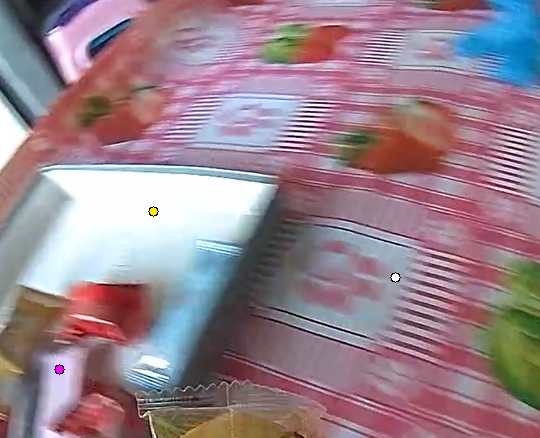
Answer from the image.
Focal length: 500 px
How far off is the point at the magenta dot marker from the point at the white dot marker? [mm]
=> 197mm
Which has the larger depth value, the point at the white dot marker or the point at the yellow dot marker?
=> the point at the yellow dot marker
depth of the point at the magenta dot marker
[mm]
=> 264mm
